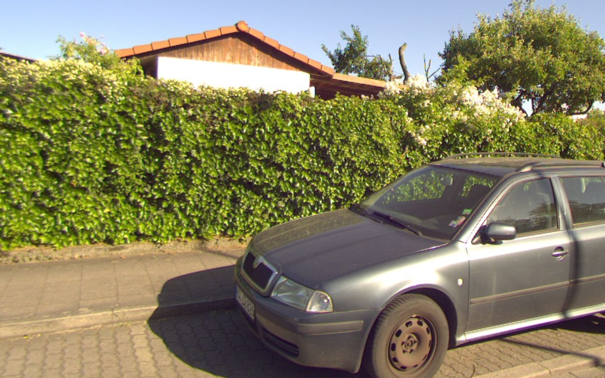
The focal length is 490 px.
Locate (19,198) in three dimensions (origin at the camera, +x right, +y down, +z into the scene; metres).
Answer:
(-3.03, 0.08, 5.70)

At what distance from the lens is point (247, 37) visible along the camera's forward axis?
34.7 ft

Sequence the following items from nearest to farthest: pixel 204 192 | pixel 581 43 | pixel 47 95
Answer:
pixel 47 95 < pixel 204 192 < pixel 581 43

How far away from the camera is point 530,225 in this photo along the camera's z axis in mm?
3766

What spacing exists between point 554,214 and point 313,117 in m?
3.61

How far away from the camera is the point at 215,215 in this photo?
6575mm

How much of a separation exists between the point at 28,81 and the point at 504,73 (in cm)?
983

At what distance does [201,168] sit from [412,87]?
11.5 ft

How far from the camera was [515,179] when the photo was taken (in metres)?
3.75

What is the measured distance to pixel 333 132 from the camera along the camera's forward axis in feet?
21.6

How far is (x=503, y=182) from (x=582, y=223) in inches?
32.0

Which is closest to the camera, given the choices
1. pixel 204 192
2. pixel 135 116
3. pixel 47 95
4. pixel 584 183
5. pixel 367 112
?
pixel 584 183

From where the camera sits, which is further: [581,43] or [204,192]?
[581,43]

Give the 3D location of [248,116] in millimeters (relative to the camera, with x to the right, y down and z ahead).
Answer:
(-667, -889, 6276)

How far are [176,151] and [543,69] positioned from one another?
854 centimetres

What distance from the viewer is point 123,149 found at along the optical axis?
5.99 metres

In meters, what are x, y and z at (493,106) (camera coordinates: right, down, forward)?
(2.85, -1.18, 7.08)

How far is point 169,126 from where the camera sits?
6.02 meters

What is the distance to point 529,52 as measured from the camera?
35.2 ft

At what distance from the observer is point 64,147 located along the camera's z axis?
5.73m

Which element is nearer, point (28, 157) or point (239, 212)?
point (28, 157)

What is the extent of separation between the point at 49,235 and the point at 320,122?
3400mm
